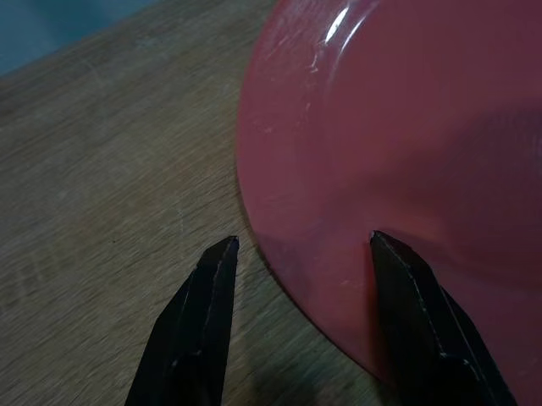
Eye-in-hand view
**Question:** Estimate the camera's range to the spot at (338, 147).
a) 71 mm
b) 124 mm
**Answer:** b

**Question:** Tell me how far into the scene the spot at (305, 33) sits, measured from the camera.
a) 142 mm
b) 286 mm
**Answer:** a

**Question:** Checking: how far is the spot at (60, 285) from my camera right now?
a) 129 mm
b) 79 mm
c) 29 mm
d) 48 mm
**Answer:** a

**Question:** Give the depth of the spot at (233, 383) relative to the camera.
a) 155 mm
b) 44 mm
c) 102 mm
d) 67 mm
**Answer:** c

**Question:** I'd like the distance from the camera to the spot at (401, 160).
a) 17 mm
b) 116 mm
c) 61 mm
d) 32 mm
**Answer:** b

